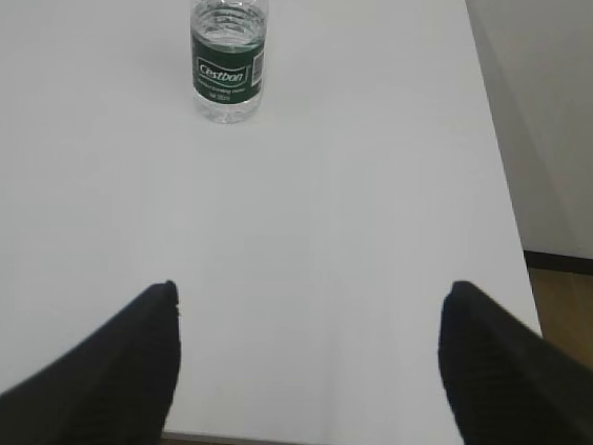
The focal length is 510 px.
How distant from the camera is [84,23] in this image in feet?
1.646

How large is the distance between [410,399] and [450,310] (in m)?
0.265

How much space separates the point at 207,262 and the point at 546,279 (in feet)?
3.973

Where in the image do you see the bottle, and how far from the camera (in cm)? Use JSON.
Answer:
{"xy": [227, 45], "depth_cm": 39.4}

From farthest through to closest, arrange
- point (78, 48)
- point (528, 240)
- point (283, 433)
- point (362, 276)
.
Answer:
1. point (528, 240)
2. point (78, 48)
3. point (362, 276)
4. point (283, 433)

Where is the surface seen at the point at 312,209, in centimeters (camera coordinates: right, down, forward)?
(1.4, -1.0, 42.6)

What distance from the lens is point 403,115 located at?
50.4 centimetres

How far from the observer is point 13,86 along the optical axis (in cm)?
44.7

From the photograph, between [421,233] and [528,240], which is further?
[528,240]

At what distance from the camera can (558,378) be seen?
0.079 metres

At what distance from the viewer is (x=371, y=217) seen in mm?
431

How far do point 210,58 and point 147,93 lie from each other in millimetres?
96

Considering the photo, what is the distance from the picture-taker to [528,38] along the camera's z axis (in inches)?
28.49

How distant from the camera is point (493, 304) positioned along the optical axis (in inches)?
4.10

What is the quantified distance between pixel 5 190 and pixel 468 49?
0.485m

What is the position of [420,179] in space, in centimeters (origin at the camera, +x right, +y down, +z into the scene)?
(11.2, -3.9, 46.1)

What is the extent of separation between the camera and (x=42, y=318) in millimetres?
347
